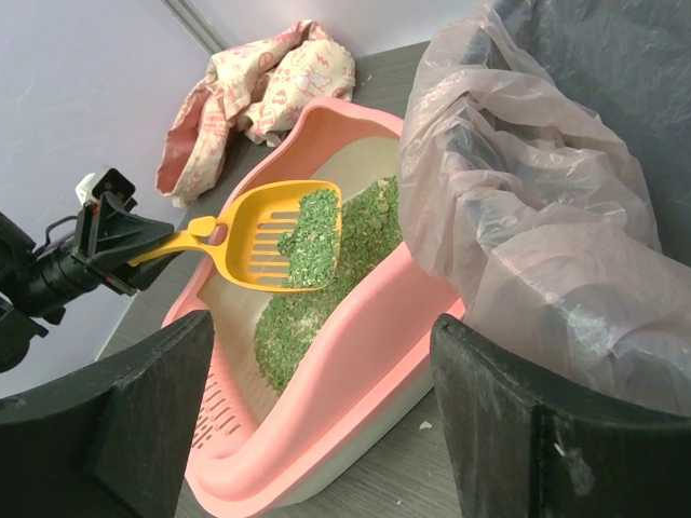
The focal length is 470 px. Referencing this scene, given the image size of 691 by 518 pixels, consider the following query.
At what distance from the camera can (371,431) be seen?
36.8 centimetres

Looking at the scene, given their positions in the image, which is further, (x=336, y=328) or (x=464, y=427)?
(x=336, y=328)

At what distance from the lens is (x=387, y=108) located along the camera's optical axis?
0.670 metres

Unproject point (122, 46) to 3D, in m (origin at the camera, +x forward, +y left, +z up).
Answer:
(0.814, 0.396, 0.377)

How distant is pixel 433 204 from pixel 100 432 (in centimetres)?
12.0

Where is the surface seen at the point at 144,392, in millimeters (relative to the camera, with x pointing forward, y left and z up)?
(93, 41, -27)

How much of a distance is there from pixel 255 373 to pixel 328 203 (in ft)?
0.769

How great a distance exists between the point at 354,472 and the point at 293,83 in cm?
54.0

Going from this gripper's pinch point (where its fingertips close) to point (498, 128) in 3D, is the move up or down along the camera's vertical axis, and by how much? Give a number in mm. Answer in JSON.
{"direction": "up", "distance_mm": 66}

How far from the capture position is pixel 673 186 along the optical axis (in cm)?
21.3

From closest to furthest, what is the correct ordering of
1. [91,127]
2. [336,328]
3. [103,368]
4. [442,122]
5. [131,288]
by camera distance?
[103,368]
[442,122]
[336,328]
[131,288]
[91,127]

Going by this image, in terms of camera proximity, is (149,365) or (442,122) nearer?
(149,365)

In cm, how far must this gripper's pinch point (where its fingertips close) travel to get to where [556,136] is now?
10.9

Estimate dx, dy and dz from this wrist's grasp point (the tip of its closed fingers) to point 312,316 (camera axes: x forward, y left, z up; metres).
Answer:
(0.378, 0.029, -0.045)

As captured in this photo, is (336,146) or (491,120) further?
(336,146)

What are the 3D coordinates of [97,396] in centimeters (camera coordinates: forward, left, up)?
(7.7, 4.2, -2.3)

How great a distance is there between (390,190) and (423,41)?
1.070 ft

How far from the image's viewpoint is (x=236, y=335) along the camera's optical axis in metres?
0.540

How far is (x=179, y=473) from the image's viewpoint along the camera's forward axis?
0.381 ft

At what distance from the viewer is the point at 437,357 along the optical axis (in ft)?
0.460

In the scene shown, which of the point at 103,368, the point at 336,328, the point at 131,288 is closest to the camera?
the point at 103,368

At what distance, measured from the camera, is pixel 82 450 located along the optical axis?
0.228ft

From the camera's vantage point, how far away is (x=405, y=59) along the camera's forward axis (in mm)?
707

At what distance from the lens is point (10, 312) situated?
17.76 inches

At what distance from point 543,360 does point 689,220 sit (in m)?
0.153

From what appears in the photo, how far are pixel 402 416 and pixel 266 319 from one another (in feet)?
0.743

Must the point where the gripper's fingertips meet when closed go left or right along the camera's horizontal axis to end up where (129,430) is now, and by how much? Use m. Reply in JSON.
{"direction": "left", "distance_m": 0.032}
